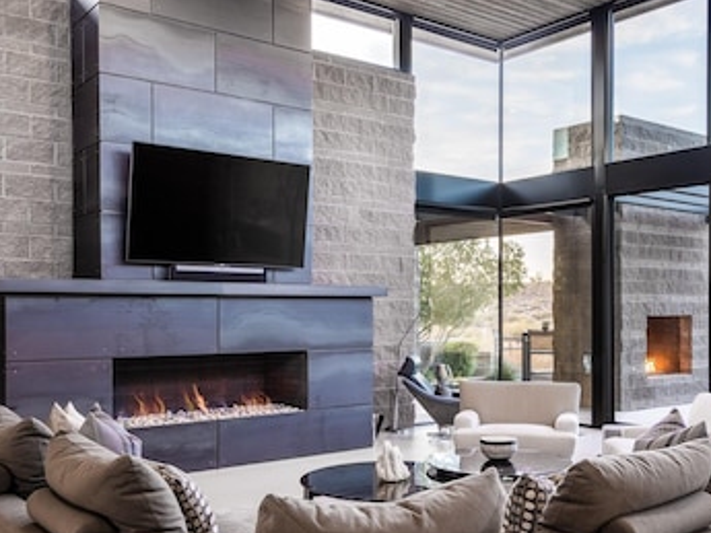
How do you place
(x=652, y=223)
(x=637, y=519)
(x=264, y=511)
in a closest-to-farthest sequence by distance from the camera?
(x=264, y=511) < (x=637, y=519) < (x=652, y=223)

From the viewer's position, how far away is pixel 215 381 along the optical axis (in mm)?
6649

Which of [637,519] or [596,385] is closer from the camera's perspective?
[637,519]

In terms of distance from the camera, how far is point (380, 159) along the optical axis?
315 inches

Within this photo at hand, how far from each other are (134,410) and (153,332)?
78 centimetres

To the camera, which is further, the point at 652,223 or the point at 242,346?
the point at 652,223

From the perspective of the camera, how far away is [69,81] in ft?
19.9

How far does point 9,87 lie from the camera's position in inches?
228

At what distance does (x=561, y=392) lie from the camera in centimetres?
589

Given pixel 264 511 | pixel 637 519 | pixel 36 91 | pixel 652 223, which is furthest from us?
pixel 652 223

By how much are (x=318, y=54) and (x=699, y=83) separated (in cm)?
370

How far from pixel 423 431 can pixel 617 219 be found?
3.06 metres

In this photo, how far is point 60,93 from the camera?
6.02 metres

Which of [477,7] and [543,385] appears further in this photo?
[477,7]

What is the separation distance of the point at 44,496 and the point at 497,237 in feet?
23.8

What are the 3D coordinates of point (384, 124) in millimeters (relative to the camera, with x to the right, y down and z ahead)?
(306, -1467, 8059)

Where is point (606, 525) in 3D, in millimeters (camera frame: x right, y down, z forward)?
(737, 761, 2192)

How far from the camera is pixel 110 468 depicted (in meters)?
2.27

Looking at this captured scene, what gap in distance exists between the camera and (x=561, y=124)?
8710mm

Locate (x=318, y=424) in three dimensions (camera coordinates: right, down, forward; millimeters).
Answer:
(-320, 1387, 6647)

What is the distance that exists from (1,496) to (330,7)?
20.2ft

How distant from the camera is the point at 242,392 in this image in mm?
6797

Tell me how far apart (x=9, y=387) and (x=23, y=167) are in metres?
1.67
